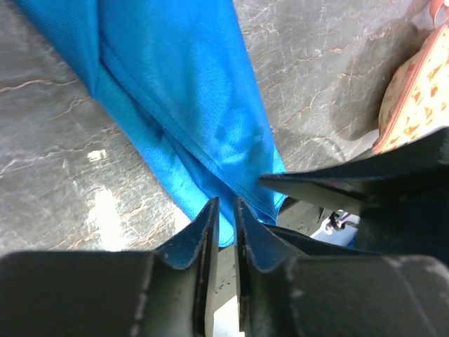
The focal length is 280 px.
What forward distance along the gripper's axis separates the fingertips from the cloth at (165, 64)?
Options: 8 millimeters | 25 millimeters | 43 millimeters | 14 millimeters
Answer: 43 millimeters
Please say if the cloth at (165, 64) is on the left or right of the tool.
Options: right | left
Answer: left
